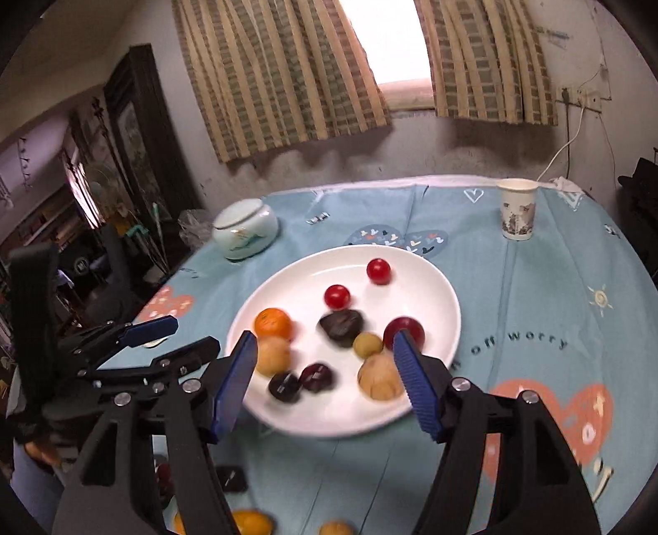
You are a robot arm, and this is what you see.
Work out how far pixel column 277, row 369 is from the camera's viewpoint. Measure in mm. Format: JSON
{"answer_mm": 231}

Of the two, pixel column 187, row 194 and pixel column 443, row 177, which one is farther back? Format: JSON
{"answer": "pixel column 187, row 194"}

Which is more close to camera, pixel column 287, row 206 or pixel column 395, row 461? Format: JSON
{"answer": "pixel column 395, row 461"}

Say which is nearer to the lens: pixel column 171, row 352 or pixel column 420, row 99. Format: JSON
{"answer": "pixel column 171, row 352"}

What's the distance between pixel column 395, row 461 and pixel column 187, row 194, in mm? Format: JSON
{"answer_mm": 1709}

